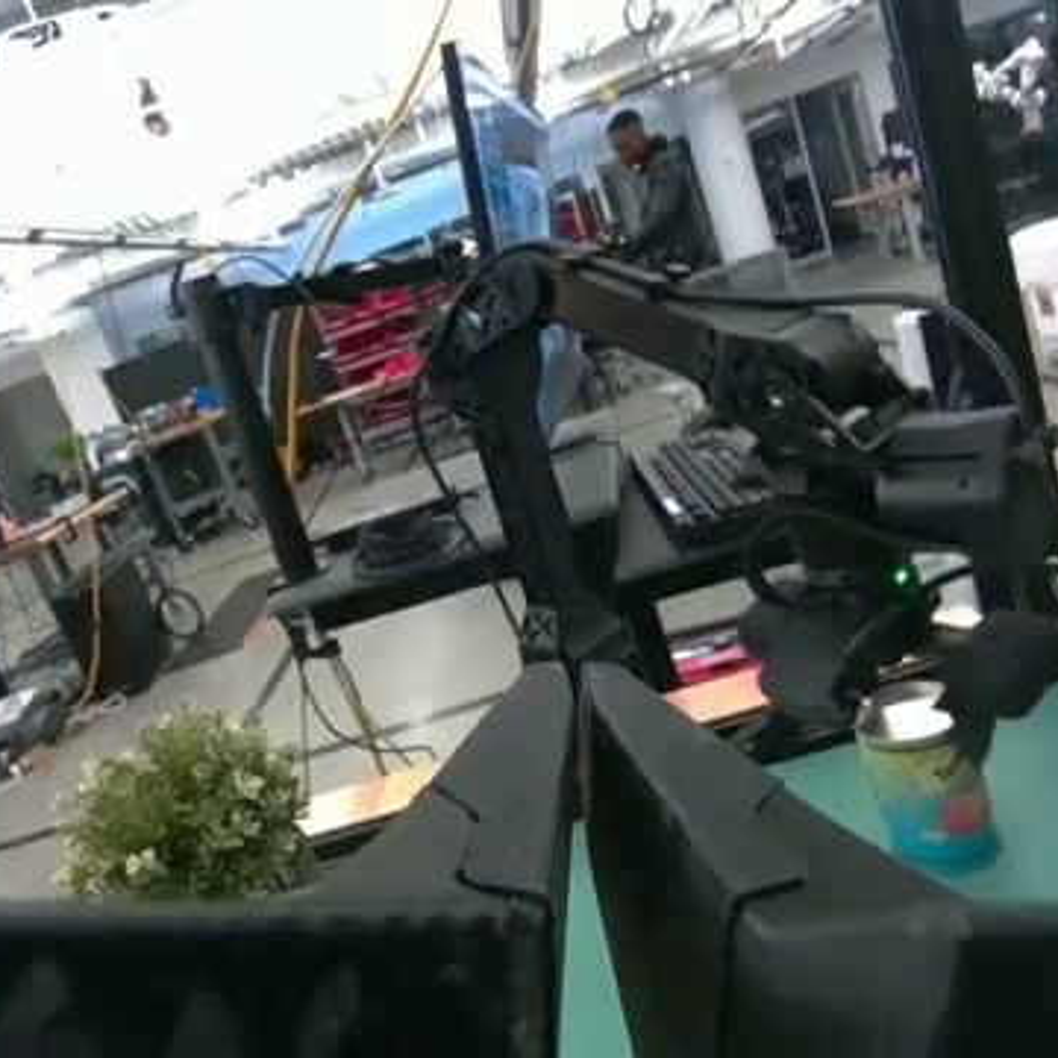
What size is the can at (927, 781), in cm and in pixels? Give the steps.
Physical size ≈ 10.8 cm
Edges: (896, 686), (954, 862)
Apparent size = sqrt((954 - 896)^2 + (862 - 686)^2) = 185 px
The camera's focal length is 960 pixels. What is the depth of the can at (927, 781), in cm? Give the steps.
Depth = focal length * physical size / apparent size = 960 * 10.8 / 185 = 56.0 cm
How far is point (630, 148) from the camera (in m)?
4.693
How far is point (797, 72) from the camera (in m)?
4.749
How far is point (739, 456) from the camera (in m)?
1.283
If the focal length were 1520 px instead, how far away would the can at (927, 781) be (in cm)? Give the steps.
Depth = focal length * physical size / apparent size = 1520 * 10.8 / 185 = 88.7 cm
